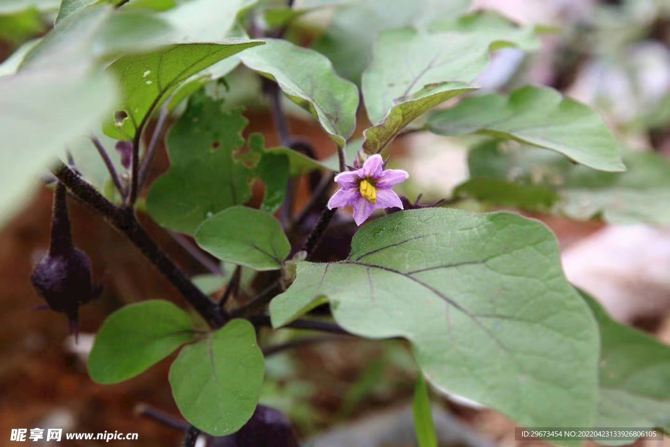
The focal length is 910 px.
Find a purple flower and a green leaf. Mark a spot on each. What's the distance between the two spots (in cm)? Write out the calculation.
Purple flower: at (368, 189), depth ≈ 42.8 cm
Green leaf: at (466, 310), depth ≈ 37.9 cm
Gap in the image plane ≈ 6.5 cm
Depth gap = 42.8 - 37.9 = 4.9 cm
Total distance = √(gap in the image plane² + depth gap²) = √(6.5² + 4.9²) = 8.1 cm
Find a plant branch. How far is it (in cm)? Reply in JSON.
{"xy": [141, 243], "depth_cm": 47.6}
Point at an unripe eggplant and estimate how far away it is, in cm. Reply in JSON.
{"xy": [63, 268], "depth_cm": 47.2}
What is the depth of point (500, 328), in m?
0.373
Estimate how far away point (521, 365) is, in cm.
36.5
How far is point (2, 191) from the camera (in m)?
0.286
